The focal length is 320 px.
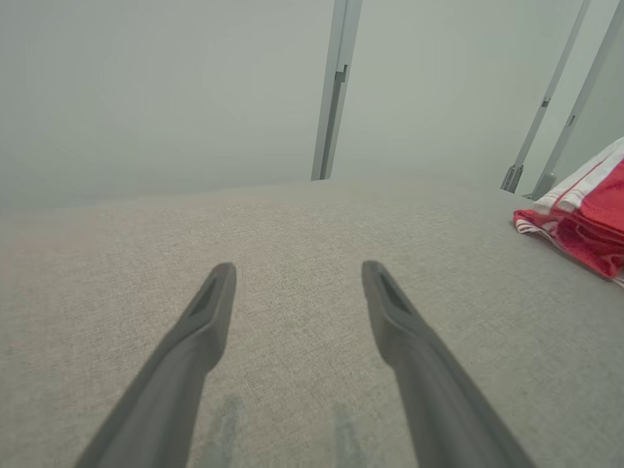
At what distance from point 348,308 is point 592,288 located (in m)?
0.23

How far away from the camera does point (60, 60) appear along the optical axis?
0.47 m

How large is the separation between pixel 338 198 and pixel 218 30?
0.42 metres

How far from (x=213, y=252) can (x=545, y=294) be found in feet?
0.85

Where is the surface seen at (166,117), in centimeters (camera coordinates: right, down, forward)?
(-26.7, -21.3, 58.6)

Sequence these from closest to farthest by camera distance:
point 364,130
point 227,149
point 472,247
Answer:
point 472,247, point 227,149, point 364,130

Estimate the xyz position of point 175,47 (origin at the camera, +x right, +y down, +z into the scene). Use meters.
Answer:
(-0.231, -0.318, 0.545)

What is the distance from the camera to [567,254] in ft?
1.06

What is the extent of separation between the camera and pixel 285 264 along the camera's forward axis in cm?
23.3

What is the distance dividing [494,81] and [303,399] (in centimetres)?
117.7

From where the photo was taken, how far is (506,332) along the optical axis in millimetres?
204

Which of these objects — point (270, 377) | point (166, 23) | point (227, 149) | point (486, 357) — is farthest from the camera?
point (227, 149)

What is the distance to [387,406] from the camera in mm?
146

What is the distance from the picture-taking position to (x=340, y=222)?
0.31 m

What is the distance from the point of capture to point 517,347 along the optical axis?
19.4 centimetres

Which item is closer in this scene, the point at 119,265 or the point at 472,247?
the point at 119,265

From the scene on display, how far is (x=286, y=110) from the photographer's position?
0.71 m

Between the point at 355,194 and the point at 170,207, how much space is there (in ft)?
0.69

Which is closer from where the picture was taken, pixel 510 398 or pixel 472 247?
pixel 510 398

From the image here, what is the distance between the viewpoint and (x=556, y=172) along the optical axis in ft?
4.07

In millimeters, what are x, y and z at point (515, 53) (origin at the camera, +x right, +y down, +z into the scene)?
(626, -557, 999)

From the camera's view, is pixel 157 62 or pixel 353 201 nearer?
pixel 353 201

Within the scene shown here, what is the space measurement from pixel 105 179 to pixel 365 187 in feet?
1.55
